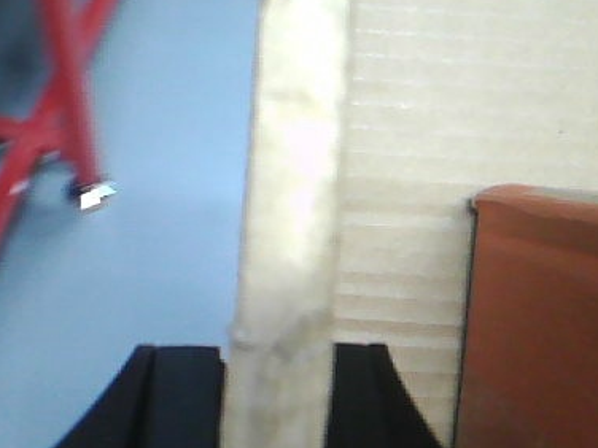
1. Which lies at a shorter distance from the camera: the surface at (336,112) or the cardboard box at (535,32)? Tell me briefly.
The surface at (336,112).
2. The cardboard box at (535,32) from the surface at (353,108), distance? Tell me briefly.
Straight line: 6.6 cm.
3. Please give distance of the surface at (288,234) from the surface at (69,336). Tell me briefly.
Somewhere around 100.7 cm.
